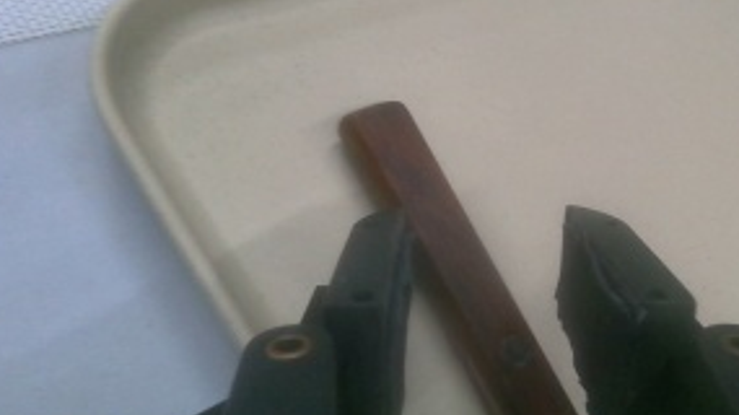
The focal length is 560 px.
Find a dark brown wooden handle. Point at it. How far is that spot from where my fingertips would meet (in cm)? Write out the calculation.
Where the fingertips would meet: pixel (481, 252), depth ≈ 11.2 cm
Dark brown wooden handle: pixel (512, 372), depth ≈ 9.0 cm
Ahead = object depth - fingertip depth = 9.0 - 11.2 = -2.2 cm
Right of the fingertips ≈ 0.3 cm
Down from the fingertips ≈ 1.8 cm
Distance = √(ahead² + right² + down²) = √((-2.2)² + 0.3² + 1.8²) = 2.9 cm
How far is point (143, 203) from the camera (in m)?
0.110
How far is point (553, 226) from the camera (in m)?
0.139
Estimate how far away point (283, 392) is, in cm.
6.0
